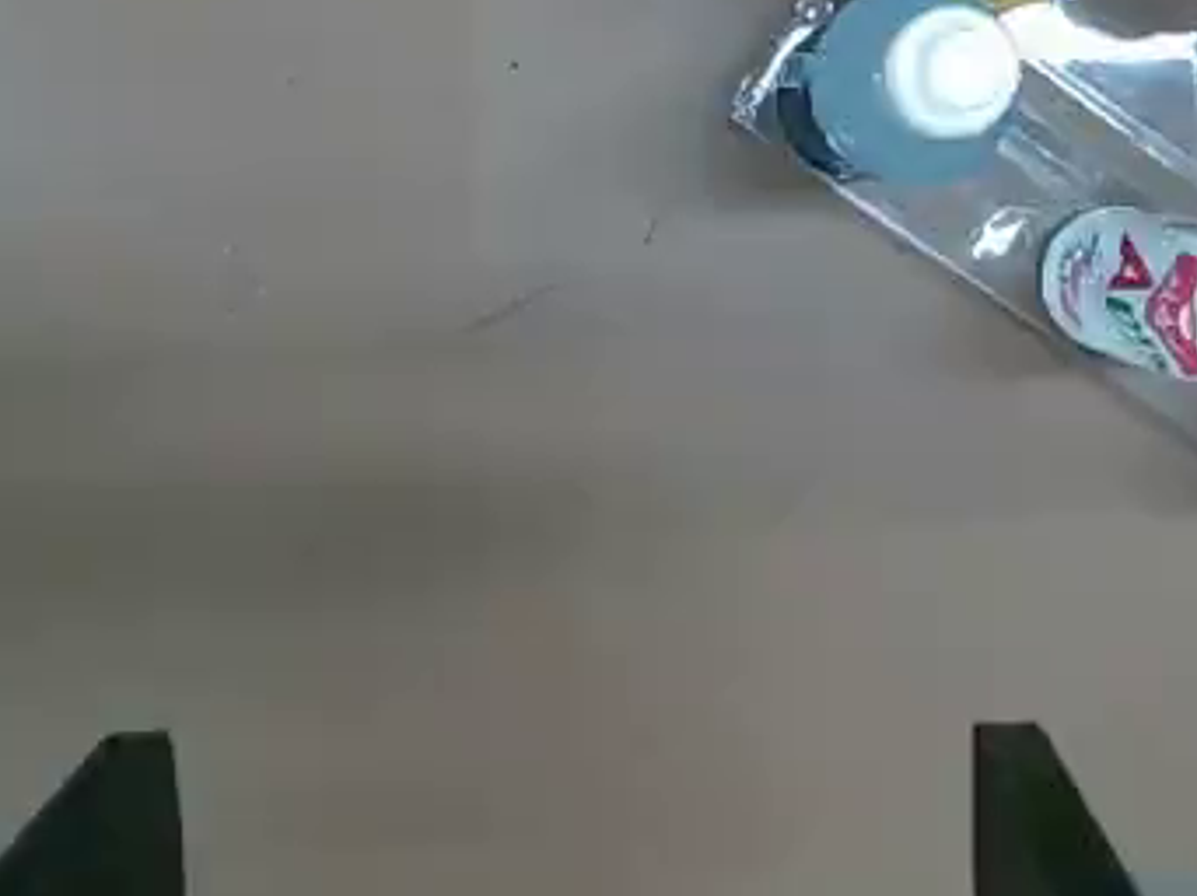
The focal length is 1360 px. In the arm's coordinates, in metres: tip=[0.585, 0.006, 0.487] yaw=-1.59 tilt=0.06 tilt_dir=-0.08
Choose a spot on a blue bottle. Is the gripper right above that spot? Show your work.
Blue bottle: at (894, 96)
Where the gripper would land: (645, 321)
Gap right in the image ≈ 0.078 m
Gap up in the image ≈ 0.090 m
Image right, in the arm's axes = (cos(yaw), sin(yaw)) = (cos(-1.59), sin(-1.59)) = (-0.019, -1.000)
Image up, in the arm's axes = (-sin(yaw), cos(yaw)) = (1.000, -0.019)
Move = gap right × image right + gap up × image up = 0.078 × (-0.019, -1.000) + 0.090 × (1.000, -0.019) = (0.089, -0.080) m
Goal = tip + move = (0.585, 0.006) + (0.089, -0.080) = (0.674, -0.074) m
Length of the move = √(0.089² + (-0.080)²) = 0.120 m
Lined up (within 0.02 m)? 0.120 ≥ 0.02, so no
